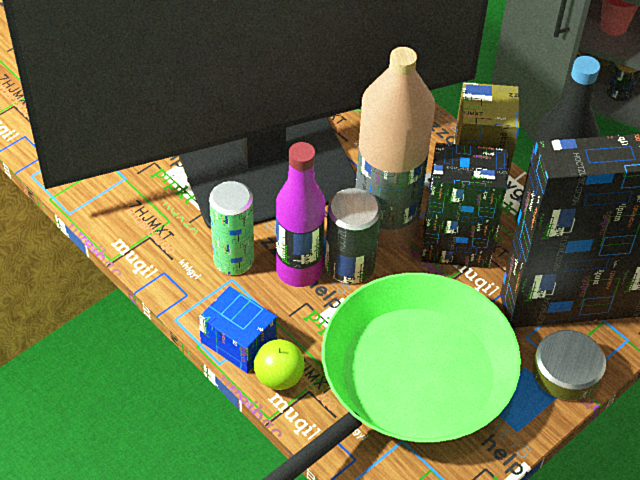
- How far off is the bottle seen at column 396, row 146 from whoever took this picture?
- About 1.55 m.
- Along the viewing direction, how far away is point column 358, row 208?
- Somewhere near 1.59 m.
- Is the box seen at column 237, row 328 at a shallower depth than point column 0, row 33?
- yes
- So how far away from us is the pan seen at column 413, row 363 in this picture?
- 1.60 m.
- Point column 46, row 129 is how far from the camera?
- The camera is 1.56 m from point column 46, row 129.
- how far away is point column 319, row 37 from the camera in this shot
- Maybe 1.61 m.
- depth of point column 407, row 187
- Depth: 1.61 m.
